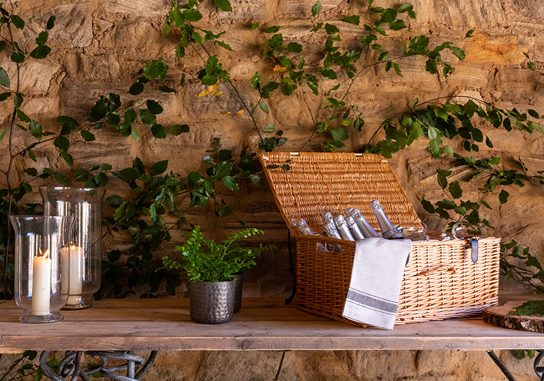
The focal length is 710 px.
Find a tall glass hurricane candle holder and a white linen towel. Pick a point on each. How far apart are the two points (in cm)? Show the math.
Tall glass hurricane candle holder: at (80, 239), depth ≈ 198.7 cm
White linen towel: at (376, 281), depth ≈ 179.2 cm
Offset in the image plane ≈ 80.5 cm
Depth offset = 198.7 - 179.2 = 19.5 cm
Straight-line distance = sqrt(offset in the image plane^2 + depth offset^2) = sqrt(80.5^2 + 19.5^2) = 82.8 cm
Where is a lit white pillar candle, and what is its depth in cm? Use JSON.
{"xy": [41, 284], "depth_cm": 181.8}
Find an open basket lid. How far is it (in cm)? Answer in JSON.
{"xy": [334, 186], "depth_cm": 219.6}
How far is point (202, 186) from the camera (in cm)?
218.7
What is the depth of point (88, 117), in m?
2.262
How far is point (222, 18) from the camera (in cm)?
233.3
